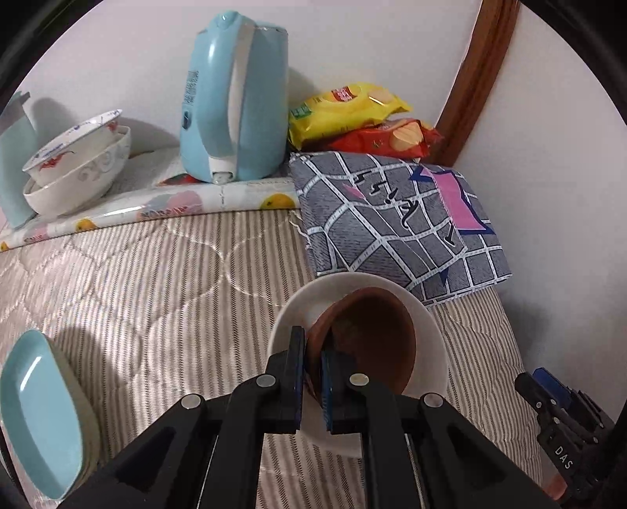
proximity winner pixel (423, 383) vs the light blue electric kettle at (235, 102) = pixel (423, 383)
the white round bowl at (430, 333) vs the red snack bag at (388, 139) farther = the red snack bag
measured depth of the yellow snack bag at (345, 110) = 275 millimeters
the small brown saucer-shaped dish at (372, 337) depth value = 126 millimeters
